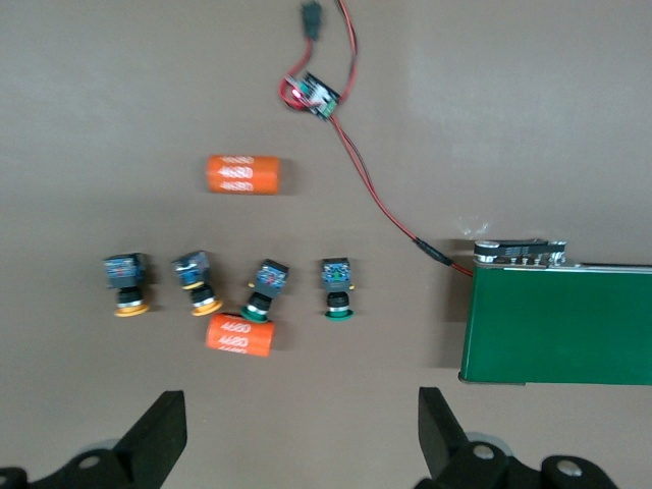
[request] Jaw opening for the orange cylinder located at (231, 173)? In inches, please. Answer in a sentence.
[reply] The orange cylinder located at (231, 173) measures 1.7in across.
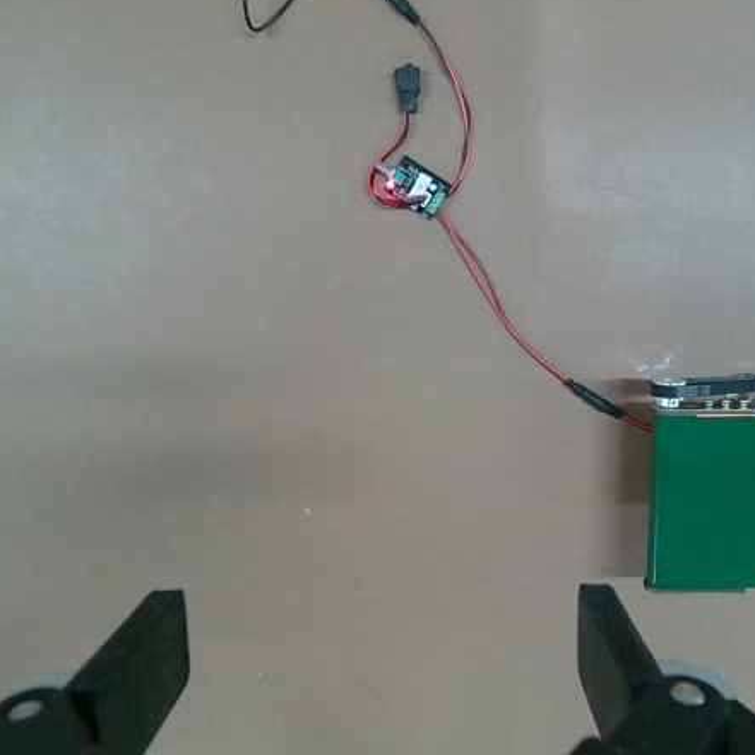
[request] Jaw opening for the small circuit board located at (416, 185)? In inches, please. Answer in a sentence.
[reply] The small circuit board located at (416, 185) measures 1.9in across.
